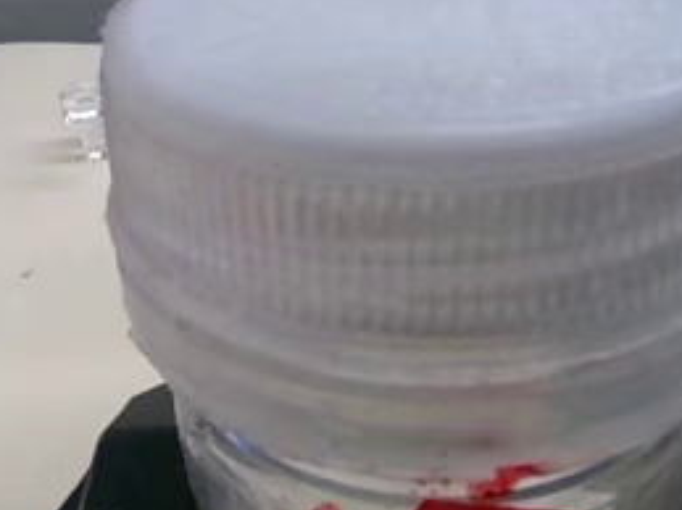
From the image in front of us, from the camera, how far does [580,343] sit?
0.169 ft

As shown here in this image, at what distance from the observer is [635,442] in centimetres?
5.6

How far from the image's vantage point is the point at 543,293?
50 millimetres

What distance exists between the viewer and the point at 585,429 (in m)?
0.054

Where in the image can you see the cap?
(451, 114)

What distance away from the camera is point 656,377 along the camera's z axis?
2.14 inches

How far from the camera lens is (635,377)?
0.054m

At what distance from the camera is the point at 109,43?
0.058 meters
